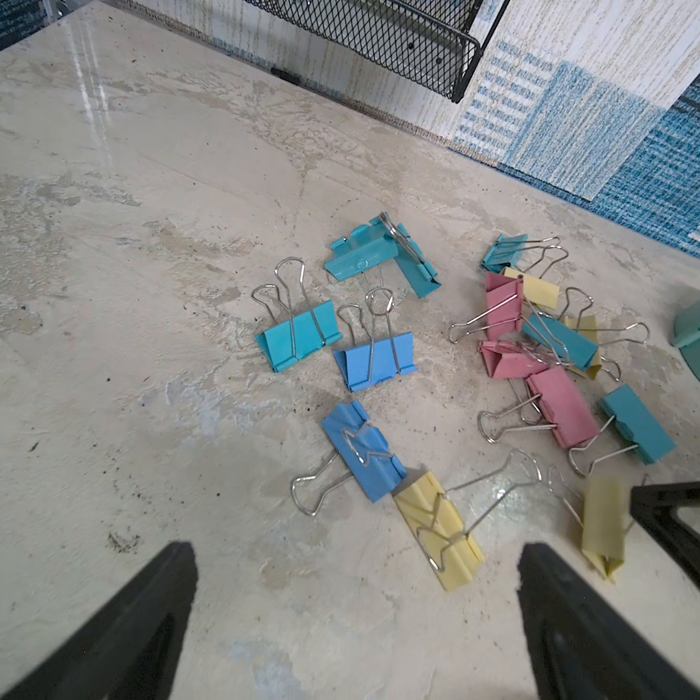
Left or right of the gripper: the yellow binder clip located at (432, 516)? right
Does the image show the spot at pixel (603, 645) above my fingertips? no
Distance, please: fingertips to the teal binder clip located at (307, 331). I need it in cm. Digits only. 16.2
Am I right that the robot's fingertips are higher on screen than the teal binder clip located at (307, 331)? no
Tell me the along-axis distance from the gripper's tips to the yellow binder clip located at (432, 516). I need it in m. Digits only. 0.082
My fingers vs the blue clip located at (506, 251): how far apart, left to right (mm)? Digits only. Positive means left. -129
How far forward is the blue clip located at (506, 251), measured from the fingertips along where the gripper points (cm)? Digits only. 28.4
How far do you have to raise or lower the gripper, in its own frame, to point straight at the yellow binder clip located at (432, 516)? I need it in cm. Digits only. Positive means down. 8.3
